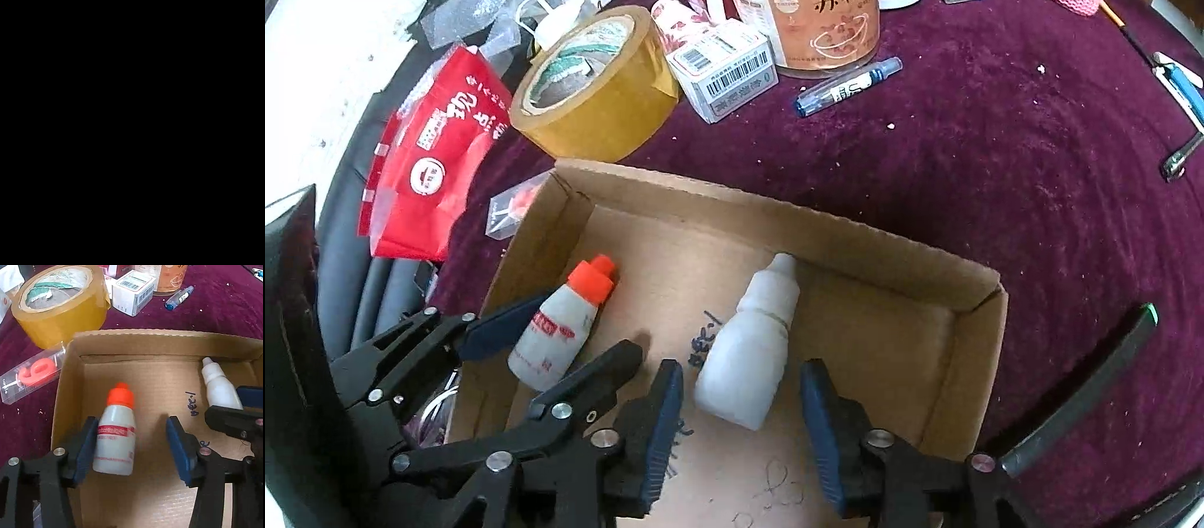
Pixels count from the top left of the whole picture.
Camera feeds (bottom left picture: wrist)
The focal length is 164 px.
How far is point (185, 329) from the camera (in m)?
0.18
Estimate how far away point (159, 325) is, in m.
0.18
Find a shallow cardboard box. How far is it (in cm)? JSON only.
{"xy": [193, 341], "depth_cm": 13.0}
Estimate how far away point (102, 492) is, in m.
0.10
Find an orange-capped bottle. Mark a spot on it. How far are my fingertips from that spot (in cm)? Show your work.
Where the fingertips would meet: pixel (131, 419), depth ≈ 13.1 cm
Orange-capped bottle: pixel (116, 434), depth ≈ 9.9 cm
Forward = object depth - fingertip depth = 9.9 - 13.1 = -3.2 cm
Right of the fingertips ≈ -1.0 cm
Down from the fingertips ≈ 0.1 cm
Straight-line distance = √(forward² + right² + down²) = √((-3.2)² + (-1.0)² + 0.1²) = 3.4 cm
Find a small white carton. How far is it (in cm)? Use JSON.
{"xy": [133, 292], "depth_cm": 15.5}
